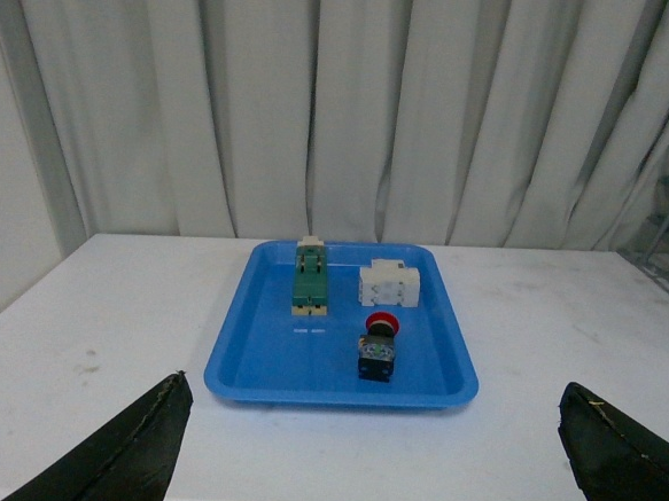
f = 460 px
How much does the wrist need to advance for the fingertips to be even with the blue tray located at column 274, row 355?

About 32.0 cm

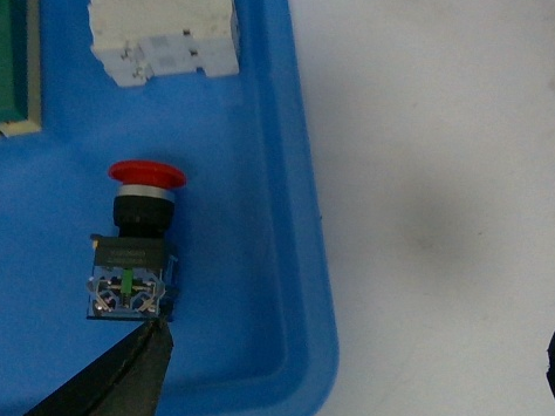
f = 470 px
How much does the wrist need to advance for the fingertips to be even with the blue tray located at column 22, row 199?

About 14.8 cm

